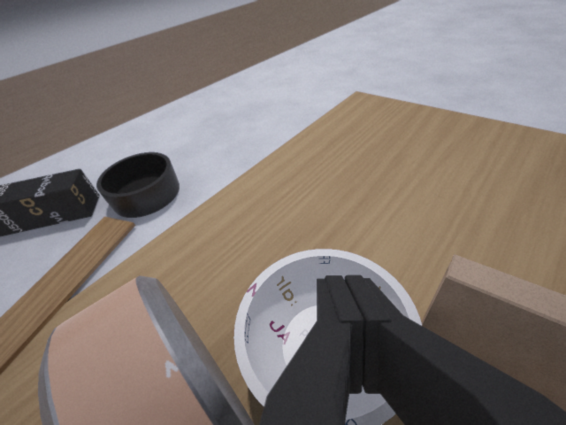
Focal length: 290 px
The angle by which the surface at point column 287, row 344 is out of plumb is 89°.
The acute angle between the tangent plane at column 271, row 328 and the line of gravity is 42°.
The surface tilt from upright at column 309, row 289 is 41°.
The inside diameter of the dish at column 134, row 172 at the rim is 0.054 metres.
